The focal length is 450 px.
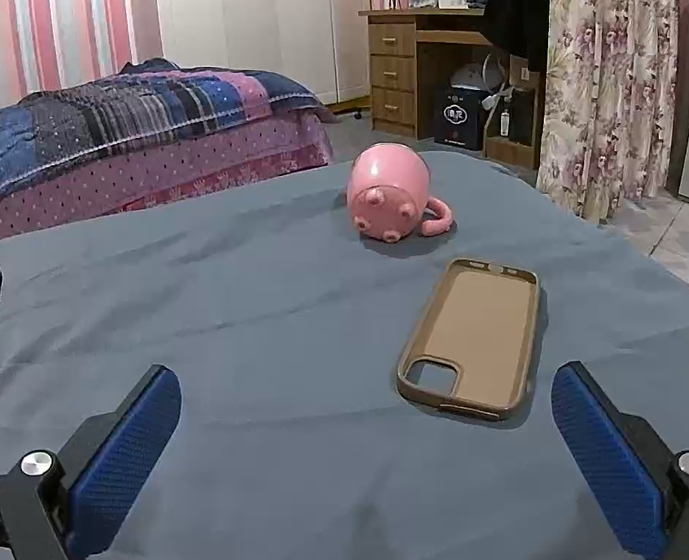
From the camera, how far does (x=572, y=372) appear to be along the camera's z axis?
10.4 centimetres

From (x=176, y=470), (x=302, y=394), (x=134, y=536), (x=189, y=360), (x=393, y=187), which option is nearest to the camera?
(x=134, y=536)

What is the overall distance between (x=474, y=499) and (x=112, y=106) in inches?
50.16

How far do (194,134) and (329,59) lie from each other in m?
2.08

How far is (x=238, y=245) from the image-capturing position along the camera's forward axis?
0.42 meters

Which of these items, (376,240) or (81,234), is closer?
(376,240)

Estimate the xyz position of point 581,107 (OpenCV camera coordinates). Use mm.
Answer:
(647, -462, 1062)

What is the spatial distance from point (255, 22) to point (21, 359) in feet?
8.91

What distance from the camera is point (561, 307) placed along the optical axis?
31.2 cm

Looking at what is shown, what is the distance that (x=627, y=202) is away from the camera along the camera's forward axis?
160.3 centimetres

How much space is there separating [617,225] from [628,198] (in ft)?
1.02

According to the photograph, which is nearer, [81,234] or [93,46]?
[81,234]

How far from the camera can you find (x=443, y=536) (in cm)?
18.3

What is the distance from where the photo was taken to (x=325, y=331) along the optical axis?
0.31 m

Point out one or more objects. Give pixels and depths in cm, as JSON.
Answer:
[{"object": "wooden desk", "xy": [422, 68], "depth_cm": 223.8}, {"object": "bed", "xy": [32, 155], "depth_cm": 93.2}, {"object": "tan phone case", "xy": [469, 336], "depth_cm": 29.4}]

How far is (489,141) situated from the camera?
2.10 metres

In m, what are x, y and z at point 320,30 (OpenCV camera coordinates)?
(-0.177, -1.661, 2.726)

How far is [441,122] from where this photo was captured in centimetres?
232.2
